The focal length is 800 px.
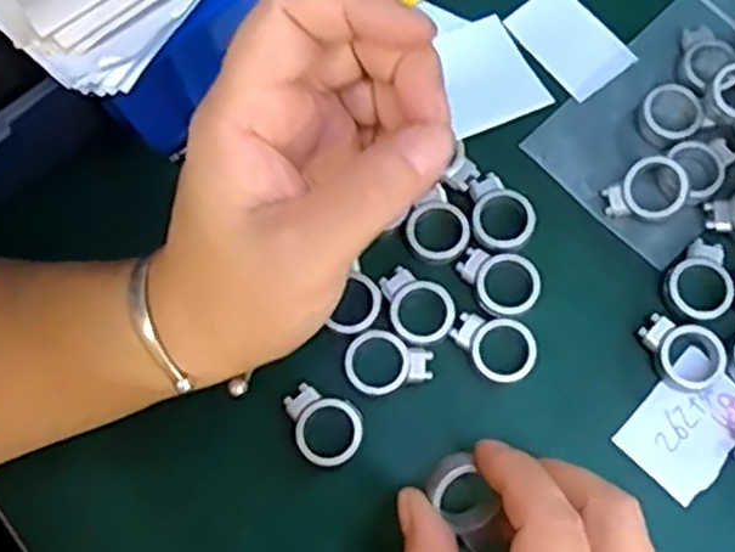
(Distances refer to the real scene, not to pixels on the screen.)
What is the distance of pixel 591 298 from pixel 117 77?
198mm

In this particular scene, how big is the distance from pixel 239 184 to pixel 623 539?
0.15 m

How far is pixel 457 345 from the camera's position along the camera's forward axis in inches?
12.55

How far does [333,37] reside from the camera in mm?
217

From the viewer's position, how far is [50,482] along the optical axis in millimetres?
311

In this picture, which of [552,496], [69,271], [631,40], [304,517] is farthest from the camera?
[631,40]

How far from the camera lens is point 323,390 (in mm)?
312

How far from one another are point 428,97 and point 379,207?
0.114ft

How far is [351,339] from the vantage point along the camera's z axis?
0.32 meters

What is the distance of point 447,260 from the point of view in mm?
327

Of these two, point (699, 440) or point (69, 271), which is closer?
point (69, 271)

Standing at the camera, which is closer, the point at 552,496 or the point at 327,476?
the point at 552,496

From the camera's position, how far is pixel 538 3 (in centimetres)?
36.6

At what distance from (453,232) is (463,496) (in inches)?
4.37

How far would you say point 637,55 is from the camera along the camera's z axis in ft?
1.17

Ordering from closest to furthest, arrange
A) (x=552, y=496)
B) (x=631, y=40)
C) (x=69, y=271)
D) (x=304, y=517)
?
(x=552, y=496) → (x=69, y=271) → (x=304, y=517) → (x=631, y=40)

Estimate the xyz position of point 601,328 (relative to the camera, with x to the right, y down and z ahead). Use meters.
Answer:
(0.095, 0.021, 0.321)

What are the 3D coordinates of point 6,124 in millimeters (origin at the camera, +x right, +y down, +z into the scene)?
(-134, -56, 301)

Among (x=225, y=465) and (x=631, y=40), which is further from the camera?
(x=631, y=40)

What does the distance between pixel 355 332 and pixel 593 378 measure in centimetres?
9.7

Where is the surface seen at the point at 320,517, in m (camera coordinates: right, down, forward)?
(-0.018, 0.093, 0.308)

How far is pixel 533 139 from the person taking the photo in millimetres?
346
